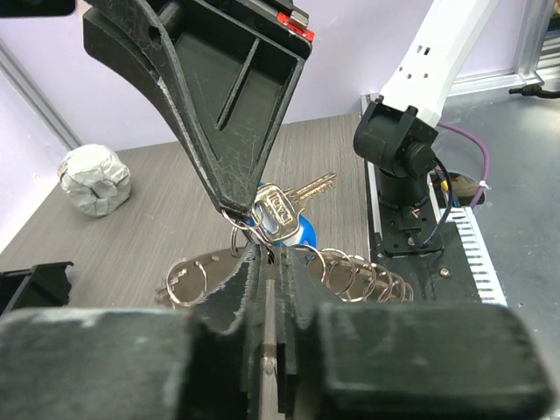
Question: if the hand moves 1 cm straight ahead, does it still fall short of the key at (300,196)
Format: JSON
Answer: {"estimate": true}

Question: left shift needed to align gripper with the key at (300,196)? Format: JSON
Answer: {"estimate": false}

